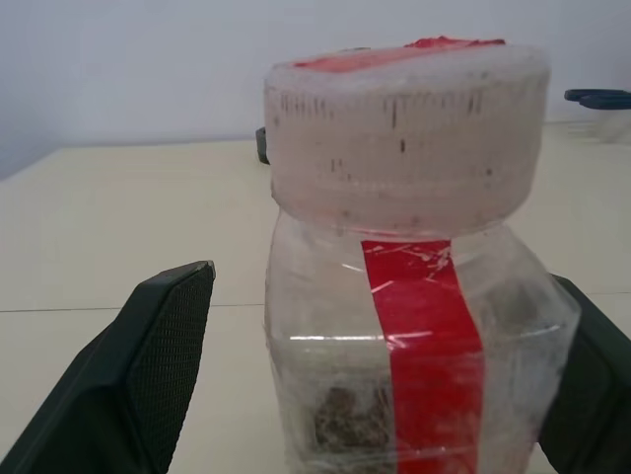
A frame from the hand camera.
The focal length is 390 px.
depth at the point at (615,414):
6.1 centimetres
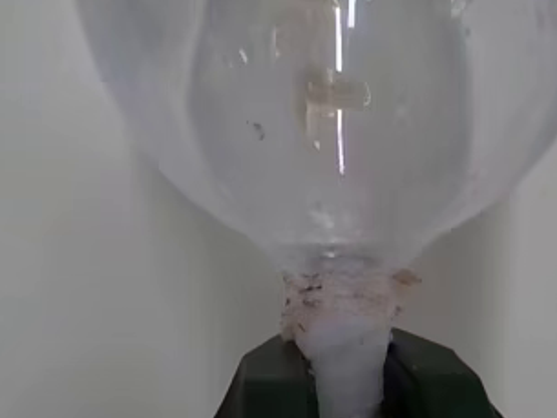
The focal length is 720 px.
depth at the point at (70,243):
12.1 centimetres
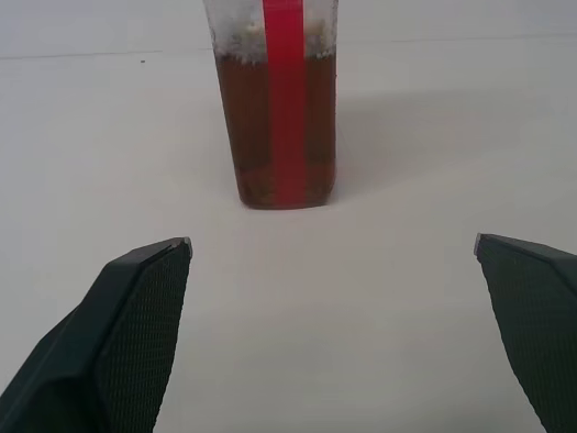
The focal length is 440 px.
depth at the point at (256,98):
16.3 centimetres
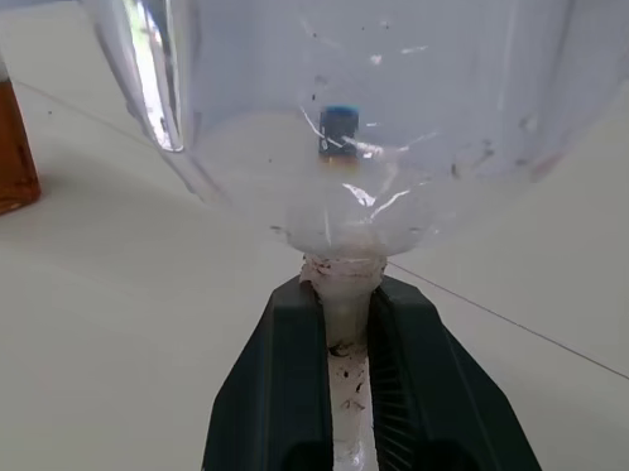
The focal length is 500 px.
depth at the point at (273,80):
6.7 centimetres
